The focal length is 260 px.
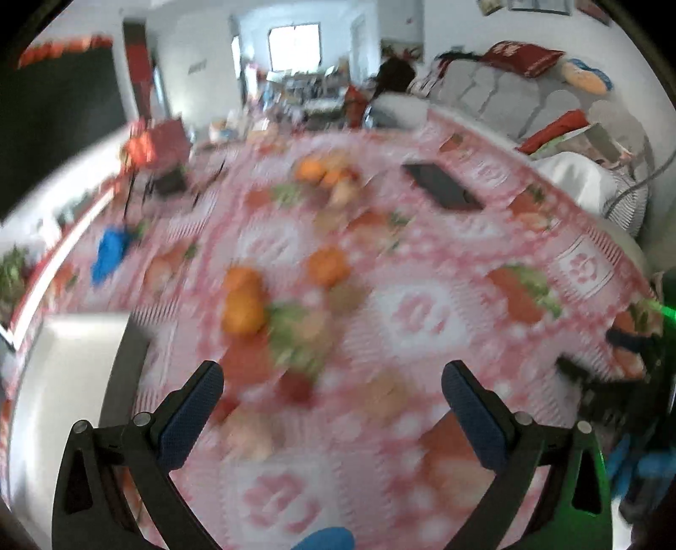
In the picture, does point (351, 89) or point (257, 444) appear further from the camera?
point (351, 89)

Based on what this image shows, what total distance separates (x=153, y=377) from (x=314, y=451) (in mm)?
147

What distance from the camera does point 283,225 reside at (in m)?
0.302

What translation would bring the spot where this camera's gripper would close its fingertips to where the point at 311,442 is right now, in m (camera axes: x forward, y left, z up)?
(0.013, 0.012, -0.062)

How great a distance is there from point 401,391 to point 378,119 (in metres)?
2.576

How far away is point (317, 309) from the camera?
0.215 meters

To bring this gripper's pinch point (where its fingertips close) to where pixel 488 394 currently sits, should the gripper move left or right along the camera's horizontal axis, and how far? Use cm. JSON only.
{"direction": "right", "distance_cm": 5.6}

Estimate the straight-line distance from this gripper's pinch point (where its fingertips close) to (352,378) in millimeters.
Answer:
52

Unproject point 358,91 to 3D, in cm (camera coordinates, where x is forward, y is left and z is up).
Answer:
(193.6, -25.4, 186.4)

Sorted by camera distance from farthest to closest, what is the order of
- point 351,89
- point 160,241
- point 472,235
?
1. point 351,89
2. point 160,241
3. point 472,235

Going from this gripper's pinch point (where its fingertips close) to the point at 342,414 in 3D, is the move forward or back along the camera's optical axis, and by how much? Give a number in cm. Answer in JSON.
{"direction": "forward", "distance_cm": 2.4}

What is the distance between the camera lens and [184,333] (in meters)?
0.203

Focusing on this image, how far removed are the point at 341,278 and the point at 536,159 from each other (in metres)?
1.057

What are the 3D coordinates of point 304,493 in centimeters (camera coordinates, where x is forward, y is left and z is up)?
(12.0, 1.6, -12.3)

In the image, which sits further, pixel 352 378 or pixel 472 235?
pixel 472 235

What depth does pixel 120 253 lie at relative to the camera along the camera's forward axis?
28.0 cm

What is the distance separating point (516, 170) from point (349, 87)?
2500 mm

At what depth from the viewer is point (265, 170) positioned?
433 mm

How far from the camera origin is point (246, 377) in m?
0.176

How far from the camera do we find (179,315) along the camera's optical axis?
217 millimetres

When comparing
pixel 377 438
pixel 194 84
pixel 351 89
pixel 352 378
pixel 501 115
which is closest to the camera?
pixel 377 438

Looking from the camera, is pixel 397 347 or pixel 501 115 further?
pixel 501 115

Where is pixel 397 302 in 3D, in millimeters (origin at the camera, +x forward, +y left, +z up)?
(214, -56, -12)

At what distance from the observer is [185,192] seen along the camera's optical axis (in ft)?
1.353

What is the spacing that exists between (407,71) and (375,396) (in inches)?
117.18

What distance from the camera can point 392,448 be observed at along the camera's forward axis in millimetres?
136

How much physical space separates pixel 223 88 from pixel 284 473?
4.952 metres
